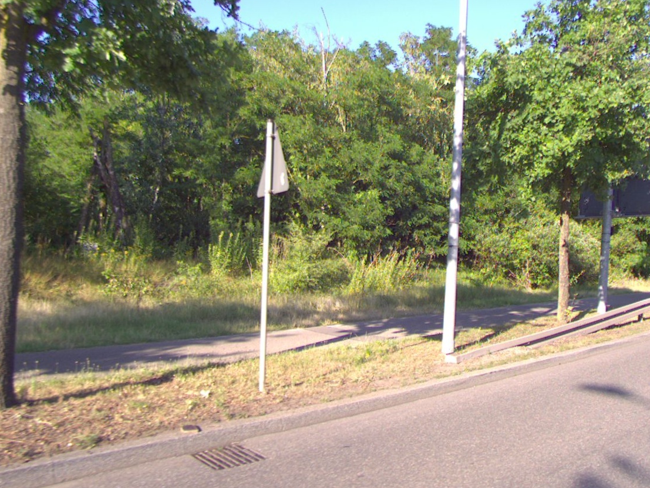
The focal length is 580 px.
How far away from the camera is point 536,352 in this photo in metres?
8.92

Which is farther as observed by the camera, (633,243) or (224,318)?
(633,243)

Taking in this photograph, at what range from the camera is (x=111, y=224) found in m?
17.7

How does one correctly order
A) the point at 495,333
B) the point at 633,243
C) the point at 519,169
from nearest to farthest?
the point at 495,333
the point at 519,169
the point at 633,243

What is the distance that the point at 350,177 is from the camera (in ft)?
71.1

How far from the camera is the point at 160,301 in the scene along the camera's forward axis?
46.0 feet

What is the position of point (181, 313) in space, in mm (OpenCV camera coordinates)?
(-2839, 1327, 11544)

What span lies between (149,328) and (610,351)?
7955 mm

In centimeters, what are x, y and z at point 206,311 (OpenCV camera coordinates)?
(-241, 132, 1183)

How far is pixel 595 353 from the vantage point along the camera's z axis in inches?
388

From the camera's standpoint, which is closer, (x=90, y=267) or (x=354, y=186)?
(x=90, y=267)

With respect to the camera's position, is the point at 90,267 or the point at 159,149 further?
the point at 159,149

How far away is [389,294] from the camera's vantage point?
630 inches

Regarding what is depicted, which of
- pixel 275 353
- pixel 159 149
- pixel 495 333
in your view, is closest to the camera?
pixel 275 353

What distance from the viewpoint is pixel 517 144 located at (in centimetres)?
1083

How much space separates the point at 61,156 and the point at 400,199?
24715 mm

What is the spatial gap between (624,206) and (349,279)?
27.7ft

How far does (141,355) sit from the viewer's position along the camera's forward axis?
802cm

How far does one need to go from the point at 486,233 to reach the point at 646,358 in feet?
47.5

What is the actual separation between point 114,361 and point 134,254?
10.8 meters

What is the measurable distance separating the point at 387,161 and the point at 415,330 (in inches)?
501

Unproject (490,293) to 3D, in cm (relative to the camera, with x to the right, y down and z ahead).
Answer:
(540, 154, 1891)

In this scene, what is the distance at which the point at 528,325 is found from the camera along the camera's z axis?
39.0ft
